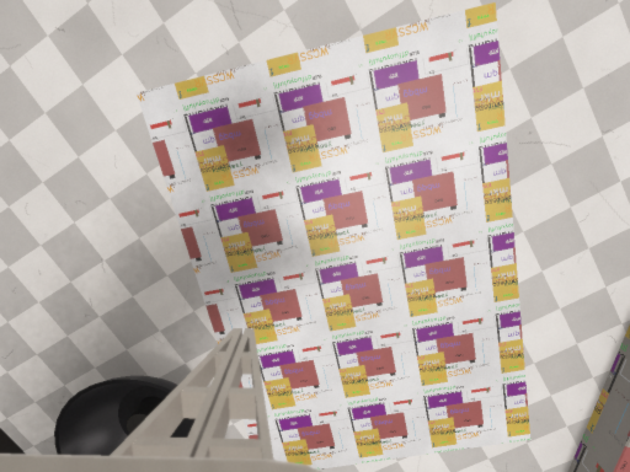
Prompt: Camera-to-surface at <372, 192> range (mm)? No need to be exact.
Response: roughly 225mm

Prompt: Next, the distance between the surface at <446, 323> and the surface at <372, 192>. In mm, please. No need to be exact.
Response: roughly 106mm

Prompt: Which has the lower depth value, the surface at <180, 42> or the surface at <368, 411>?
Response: the surface at <180, 42>

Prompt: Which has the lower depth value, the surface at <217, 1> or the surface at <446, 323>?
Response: the surface at <217, 1>

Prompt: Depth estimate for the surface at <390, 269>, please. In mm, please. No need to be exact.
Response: roughly 238mm

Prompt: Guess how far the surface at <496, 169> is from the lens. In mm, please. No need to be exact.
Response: roughly 218mm

